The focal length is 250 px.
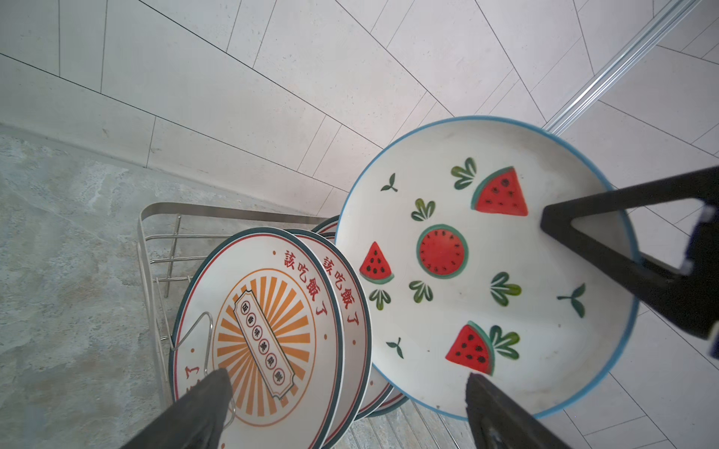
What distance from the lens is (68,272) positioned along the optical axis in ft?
0.816

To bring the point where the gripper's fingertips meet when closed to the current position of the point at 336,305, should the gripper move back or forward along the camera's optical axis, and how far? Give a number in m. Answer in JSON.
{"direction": "forward", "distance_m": 0.080}

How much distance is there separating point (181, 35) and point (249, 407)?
1.374 ft

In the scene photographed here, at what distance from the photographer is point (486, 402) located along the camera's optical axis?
8.0 centimetres

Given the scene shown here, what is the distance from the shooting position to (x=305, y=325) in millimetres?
194

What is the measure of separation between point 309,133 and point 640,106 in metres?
0.750

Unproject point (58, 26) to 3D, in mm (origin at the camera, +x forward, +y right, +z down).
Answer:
(286, -328, -229)

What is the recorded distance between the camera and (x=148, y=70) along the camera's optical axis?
33.8 cm

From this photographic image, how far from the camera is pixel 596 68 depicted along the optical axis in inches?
23.73

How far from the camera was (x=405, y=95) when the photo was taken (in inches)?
19.31

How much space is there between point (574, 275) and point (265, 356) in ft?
0.738

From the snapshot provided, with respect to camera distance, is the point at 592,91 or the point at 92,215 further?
the point at 592,91

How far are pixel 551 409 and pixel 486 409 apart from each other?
11.3 centimetres

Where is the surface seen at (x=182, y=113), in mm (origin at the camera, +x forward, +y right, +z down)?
(385, -253, -181)

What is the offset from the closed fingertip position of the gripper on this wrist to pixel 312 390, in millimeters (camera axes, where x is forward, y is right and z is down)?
(84, -24, 49)

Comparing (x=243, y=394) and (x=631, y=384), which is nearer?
(x=243, y=394)

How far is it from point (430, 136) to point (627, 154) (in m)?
0.701

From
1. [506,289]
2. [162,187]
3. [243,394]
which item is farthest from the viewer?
[162,187]

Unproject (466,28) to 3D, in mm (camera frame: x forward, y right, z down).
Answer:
(440, 209, -346)

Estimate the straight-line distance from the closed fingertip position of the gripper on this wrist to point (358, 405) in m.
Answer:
0.101

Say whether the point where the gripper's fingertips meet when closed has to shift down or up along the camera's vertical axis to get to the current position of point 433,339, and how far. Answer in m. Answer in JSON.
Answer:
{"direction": "down", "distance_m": 0.026}

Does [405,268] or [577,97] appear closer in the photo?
[405,268]

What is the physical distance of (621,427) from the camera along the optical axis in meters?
0.514

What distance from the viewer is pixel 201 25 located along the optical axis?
0.327 meters

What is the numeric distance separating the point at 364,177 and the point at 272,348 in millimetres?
160

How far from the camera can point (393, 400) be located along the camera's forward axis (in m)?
0.239

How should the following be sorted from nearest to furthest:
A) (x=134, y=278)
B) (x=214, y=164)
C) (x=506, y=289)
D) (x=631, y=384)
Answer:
(x=506, y=289)
(x=134, y=278)
(x=214, y=164)
(x=631, y=384)
